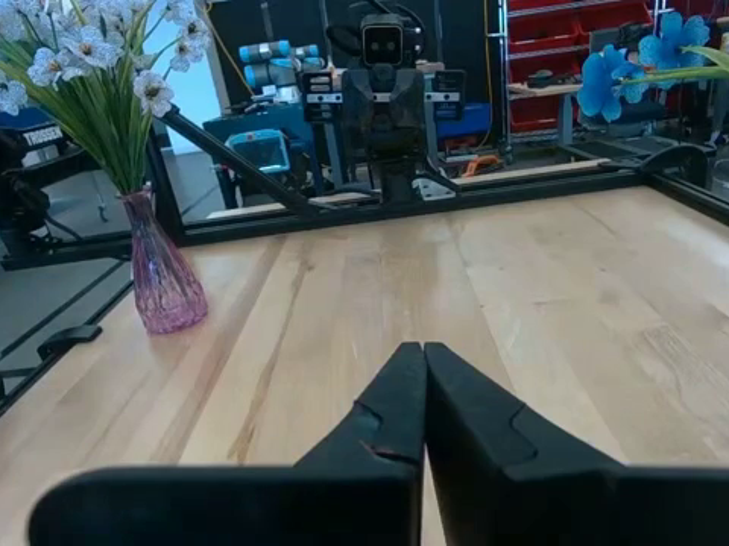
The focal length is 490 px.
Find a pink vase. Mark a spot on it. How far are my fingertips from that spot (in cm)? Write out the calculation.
Where the fingertips would meet: pixel (425, 359), depth ≈ 10.9 cm
Pink vase: pixel (169, 293), depth ≈ 49.4 cm
Forward = object depth - fingertip depth = 49.4 - 10.9 = 38.5 cm
Right of the fingertips ≈ -22.1 cm
Down from the fingertips ≈ 0.0 cm
Total distance = √(forward² + right² + down²) = √(38.5² + (-22.1)² + 0.0²) = 44.4 cm
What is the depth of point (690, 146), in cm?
69.8
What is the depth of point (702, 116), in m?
3.61
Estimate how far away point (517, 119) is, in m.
3.51
